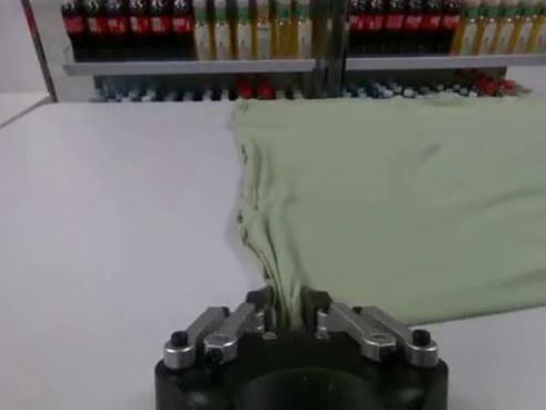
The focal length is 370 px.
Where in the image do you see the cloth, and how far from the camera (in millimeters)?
[433,189], 355 millimeters

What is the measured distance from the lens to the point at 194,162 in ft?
1.32

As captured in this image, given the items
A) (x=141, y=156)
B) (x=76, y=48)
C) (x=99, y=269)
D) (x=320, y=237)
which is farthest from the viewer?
(x=76, y=48)

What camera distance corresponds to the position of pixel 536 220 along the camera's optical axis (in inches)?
12.34

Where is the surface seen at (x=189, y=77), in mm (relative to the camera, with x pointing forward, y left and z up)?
(1545, 354, 538)

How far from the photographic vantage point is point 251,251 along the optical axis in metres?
0.27

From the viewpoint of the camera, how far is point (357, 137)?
46.7 cm

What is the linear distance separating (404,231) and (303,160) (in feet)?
0.49

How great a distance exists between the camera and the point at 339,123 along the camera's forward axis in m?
0.51

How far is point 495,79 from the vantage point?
153.3 centimetres

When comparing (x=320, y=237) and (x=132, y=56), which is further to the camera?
(x=132, y=56)

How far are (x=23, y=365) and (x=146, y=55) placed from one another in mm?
1290

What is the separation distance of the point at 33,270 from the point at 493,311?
0.31 m

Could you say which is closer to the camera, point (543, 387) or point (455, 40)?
point (543, 387)

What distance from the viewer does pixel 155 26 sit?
123.1 centimetres

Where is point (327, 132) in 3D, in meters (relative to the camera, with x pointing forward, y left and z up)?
(0.485, -0.072, 0.096)

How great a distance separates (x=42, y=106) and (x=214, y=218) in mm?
449

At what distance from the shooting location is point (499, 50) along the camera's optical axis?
1392 mm
